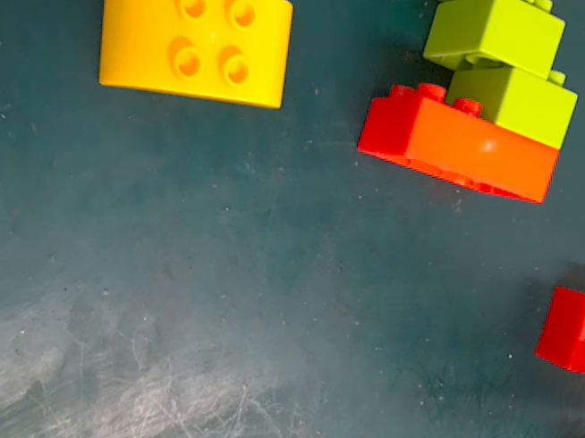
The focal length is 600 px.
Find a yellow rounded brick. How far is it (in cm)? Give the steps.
Location: (193, 37)
Opposite edges: (103, 24), (287, 49)
Apparent size = sqrt((287 - 103)**2 + (49 - 24)**2) = 186 px
True size ~ 5.9 cm
Distance from the camera = focal length * true size / apparent size = 600 * 5.9 / 186 = 19.0 cm
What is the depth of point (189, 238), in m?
0.219
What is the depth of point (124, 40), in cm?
18.6
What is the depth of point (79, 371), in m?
0.217
